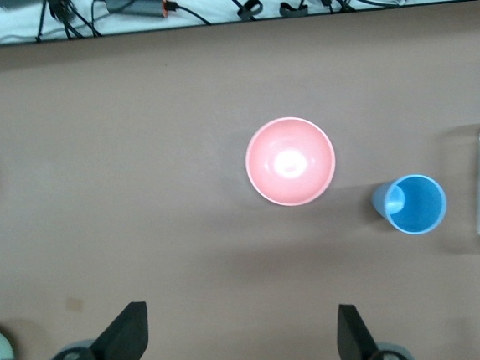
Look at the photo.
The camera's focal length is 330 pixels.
The blue cup at 412,202: nearer than 1000 mm to the end effector's fingertips? Yes
How far left or right should I steer the arm to line up with the pink bowl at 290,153? 53 mm to the right
How far forward along the gripper's axis does the pink bowl sit relative to the gripper's fingertips? 386 mm
How much up or down, in tool terms, separates the jaws' aim from the pink bowl? 81 mm up
